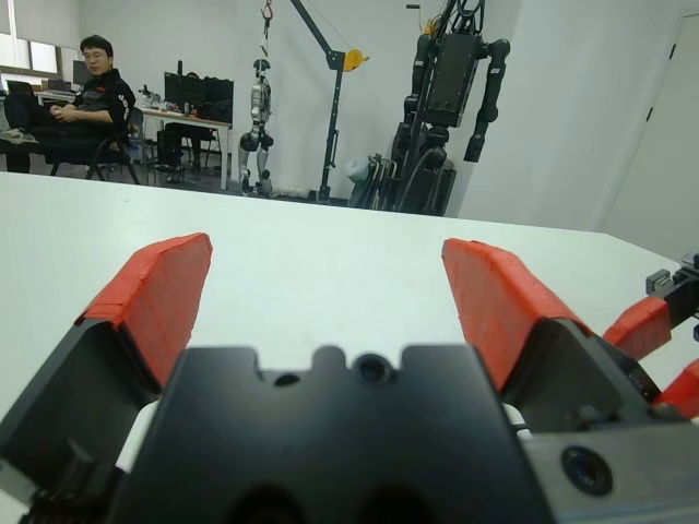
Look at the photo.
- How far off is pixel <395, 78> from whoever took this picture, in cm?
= 286.4
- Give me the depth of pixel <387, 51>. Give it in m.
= 2.787
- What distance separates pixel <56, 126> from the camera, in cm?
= 219.7
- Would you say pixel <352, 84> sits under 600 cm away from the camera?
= Yes
